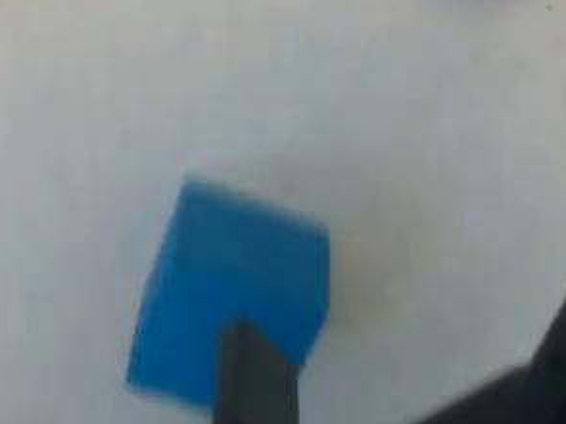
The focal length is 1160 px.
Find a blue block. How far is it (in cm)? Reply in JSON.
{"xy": [231, 292], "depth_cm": 34.1}
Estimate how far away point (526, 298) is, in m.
0.397
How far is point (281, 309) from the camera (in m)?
0.345
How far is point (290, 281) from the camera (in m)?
0.349
